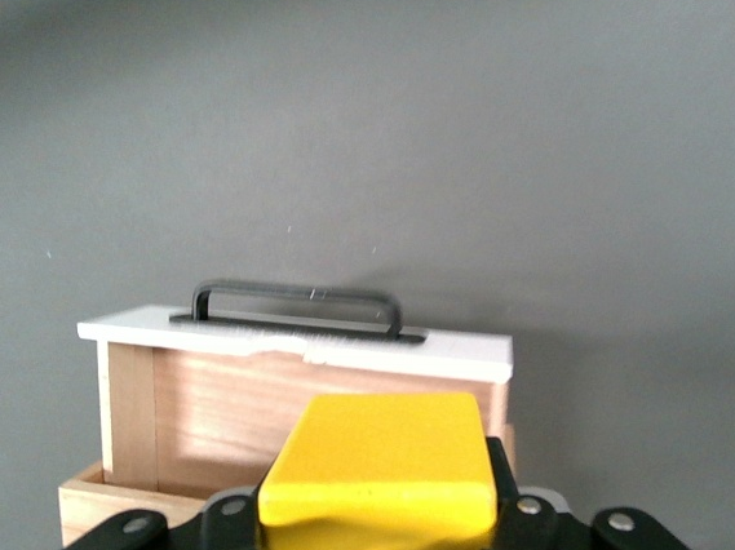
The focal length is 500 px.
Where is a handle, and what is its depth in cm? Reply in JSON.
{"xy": [385, 302], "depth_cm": 38.7}
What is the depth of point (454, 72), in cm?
46.7
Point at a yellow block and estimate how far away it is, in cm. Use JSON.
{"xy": [377, 497], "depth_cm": 10.0}
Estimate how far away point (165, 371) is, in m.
0.427
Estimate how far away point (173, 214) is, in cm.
53.3
